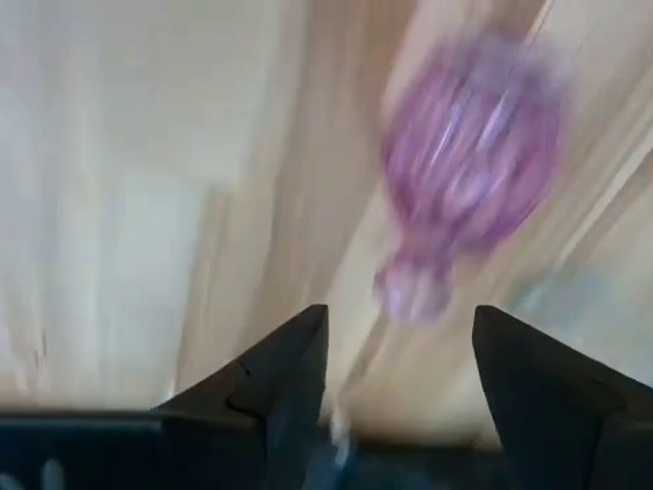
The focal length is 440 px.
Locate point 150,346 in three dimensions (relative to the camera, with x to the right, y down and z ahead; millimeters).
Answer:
(-93, 54, 242)

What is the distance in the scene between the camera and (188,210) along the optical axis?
19.3 cm

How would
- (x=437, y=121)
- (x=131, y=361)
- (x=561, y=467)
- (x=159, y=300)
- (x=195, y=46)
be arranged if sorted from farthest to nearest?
(x=131, y=361)
(x=159, y=300)
(x=195, y=46)
(x=437, y=121)
(x=561, y=467)

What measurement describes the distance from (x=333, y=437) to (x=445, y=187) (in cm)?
22.6

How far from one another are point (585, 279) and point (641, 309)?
63mm

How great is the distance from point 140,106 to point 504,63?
0.137 metres

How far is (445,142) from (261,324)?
5.90 inches

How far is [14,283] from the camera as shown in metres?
0.209

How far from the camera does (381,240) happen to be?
0.212m

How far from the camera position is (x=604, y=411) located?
5.6 centimetres

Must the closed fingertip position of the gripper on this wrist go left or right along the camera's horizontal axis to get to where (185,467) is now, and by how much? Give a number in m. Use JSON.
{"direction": "left", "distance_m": 0.032}

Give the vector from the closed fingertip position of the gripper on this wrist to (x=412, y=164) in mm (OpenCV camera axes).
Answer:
(7, -46, 31)

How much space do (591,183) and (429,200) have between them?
113 mm

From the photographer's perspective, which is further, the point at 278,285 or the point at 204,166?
the point at 278,285

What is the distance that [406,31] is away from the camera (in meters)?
0.156

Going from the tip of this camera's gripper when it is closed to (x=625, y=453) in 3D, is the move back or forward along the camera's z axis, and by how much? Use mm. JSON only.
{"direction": "back", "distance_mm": 56}

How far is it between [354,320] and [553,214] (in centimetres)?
11.8

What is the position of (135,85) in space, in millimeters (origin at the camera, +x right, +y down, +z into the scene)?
(-66, -56, 161)

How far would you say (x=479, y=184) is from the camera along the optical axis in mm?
132

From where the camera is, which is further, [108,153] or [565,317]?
[565,317]

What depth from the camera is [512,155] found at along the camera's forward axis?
0.421ft

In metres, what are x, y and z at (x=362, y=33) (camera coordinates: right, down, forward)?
(0.013, -0.075, 0.155)

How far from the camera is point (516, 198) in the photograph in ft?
0.446

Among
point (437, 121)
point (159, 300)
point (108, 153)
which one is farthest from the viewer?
point (159, 300)

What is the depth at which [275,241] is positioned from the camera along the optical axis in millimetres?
207

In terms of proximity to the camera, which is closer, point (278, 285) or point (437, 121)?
point (437, 121)

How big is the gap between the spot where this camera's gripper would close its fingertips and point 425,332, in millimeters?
158
